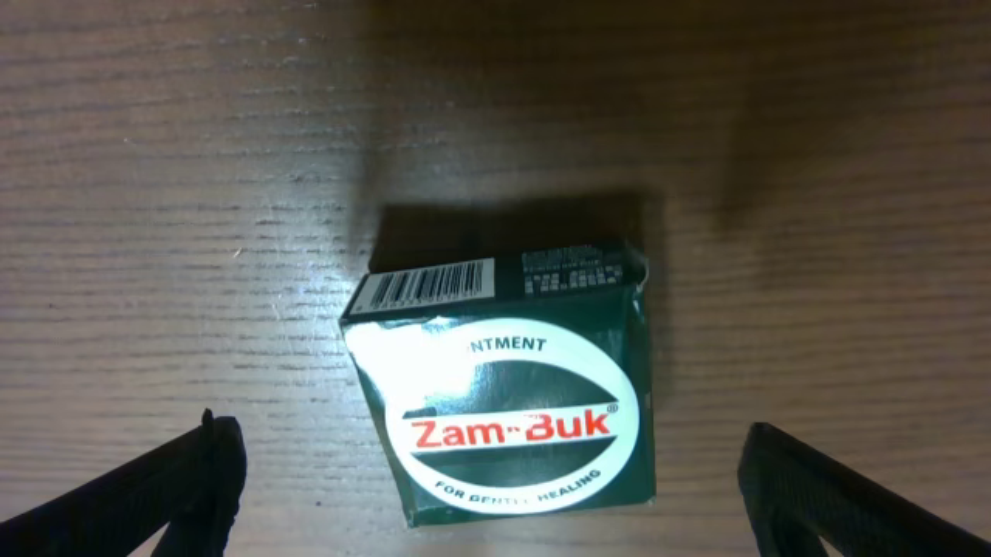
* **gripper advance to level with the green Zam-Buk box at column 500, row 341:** 1.3 centimeters
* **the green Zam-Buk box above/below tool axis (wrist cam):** 1.8 centimeters up
